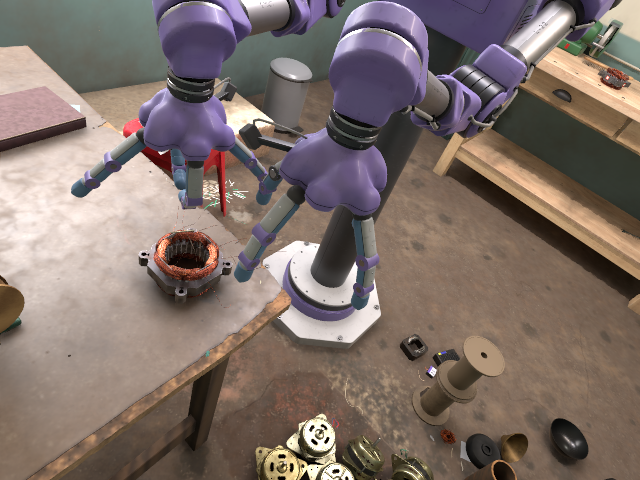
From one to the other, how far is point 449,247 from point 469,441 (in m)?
1.048

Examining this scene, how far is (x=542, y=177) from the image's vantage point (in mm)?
2620

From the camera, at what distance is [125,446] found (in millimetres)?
1180

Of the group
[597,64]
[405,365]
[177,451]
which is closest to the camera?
[177,451]

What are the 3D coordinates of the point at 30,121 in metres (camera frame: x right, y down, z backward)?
(-0.622, -0.254, -0.894)

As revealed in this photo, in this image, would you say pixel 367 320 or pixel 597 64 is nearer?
pixel 367 320

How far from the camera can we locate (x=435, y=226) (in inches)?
92.61

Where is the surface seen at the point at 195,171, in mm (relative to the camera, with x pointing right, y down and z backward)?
(-171, -94, -573)

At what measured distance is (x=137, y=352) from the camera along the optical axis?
64.1cm

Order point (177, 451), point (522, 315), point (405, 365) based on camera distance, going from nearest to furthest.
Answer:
point (177, 451), point (405, 365), point (522, 315)

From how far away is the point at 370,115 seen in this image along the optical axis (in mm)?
423

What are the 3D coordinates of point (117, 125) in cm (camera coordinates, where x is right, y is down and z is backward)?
(-89.6, -50.7, -184.2)

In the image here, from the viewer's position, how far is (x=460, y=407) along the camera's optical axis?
1579mm

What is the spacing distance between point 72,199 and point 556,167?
2.919 metres

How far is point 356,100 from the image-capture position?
415 mm

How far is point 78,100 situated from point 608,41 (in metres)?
2.697

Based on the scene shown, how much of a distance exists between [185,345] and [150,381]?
7.6 centimetres

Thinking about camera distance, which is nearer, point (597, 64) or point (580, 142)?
point (597, 64)

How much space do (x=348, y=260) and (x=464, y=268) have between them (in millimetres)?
917

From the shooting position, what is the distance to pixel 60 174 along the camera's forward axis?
85.0cm

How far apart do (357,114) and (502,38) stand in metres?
0.634

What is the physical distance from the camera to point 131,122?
60.36 inches

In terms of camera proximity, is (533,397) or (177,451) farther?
(533,397)
